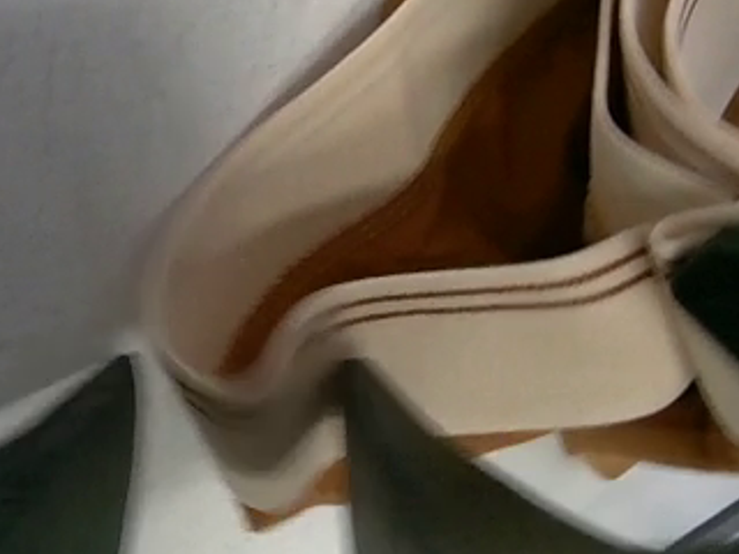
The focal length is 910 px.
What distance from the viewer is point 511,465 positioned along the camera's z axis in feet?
0.885

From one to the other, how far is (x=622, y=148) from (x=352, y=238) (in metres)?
0.052

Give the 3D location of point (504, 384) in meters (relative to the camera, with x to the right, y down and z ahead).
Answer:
(0.021, 0.017, 0.150)

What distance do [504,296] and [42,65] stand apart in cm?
7.6

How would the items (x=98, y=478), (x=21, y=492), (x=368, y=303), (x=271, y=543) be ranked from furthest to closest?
(x=271, y=543)
(x=368, y=303)
(x=98, y=478)
(x=21, y=492)

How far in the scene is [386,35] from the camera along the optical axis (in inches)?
6.10

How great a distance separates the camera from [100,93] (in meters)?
0.131

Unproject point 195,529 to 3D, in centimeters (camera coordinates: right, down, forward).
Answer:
(-3.8, 5.5, 19.4)

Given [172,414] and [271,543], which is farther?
[271,543]

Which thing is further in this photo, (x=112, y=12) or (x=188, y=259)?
(x=188, y=259)

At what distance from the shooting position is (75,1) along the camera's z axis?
12.2cm

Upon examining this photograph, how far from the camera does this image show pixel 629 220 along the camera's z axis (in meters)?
0.146

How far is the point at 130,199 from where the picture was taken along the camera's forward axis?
0.470 ft

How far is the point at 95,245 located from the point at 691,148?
3.59 inches

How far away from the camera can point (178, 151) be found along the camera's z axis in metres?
0.145

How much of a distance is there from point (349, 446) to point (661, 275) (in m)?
0.052

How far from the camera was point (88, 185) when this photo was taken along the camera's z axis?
137 mm

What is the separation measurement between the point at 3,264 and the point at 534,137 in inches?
3.90

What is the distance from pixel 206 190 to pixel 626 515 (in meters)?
0.255

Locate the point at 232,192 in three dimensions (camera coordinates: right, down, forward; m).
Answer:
(-0.024, -0.014, 0.153)

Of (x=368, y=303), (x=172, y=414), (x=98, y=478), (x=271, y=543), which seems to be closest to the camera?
(x=98, y=478)

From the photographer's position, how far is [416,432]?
108 mm

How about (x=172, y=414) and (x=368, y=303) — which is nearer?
(x=368, y=303)
